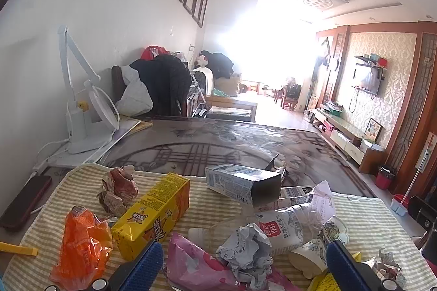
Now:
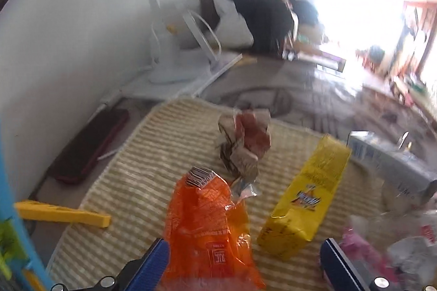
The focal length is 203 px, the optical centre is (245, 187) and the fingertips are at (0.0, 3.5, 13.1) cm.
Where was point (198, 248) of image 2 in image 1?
[78, 256]
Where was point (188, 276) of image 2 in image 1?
[75, 276]
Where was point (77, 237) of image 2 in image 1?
[17, 264]
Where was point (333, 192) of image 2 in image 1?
[161, 210]
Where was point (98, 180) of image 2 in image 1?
[30, 227]
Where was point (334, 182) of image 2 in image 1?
[162, 203]
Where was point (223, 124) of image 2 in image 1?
[104, 179]
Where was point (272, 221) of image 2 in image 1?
[112, 231]
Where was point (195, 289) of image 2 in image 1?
[78, 284]
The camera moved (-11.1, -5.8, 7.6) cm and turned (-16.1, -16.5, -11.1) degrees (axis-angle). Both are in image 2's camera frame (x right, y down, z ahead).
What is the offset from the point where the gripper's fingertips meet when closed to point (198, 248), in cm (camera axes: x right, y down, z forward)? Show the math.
Same point in image 1: (78, 256)
Lens distortion: too large to triangulate
Depth ≈ 14.0 cm
Right of the camera ≈ -3.4 cm
Down from the camera ≈ 4.5 cm
Offset = (right, down, depth) - fingertips = (-3.4, 4.5, 14.0) - (0.0, 3.5, 13.1) = (-3.4, 1.0, 0.9) cm
Is that point where the fingertips would close? maybe
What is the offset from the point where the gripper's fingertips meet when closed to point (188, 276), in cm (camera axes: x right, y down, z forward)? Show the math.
Same point in image 1: (75, 276)
Lens distortion: too large to triangulate
Depth ≈ 13.6 cm
Right of the camera ≈ -4.3 cm
Down from the camera ≈ 6.7 cm
Offset = (right, down, depth) - fingertips = (-4.3, 6.7, 13.6) - (0.0, 3.5, 13.1) = (-4.3, 3.2, 0.5) cm
Is that point where the fingertips would close? no
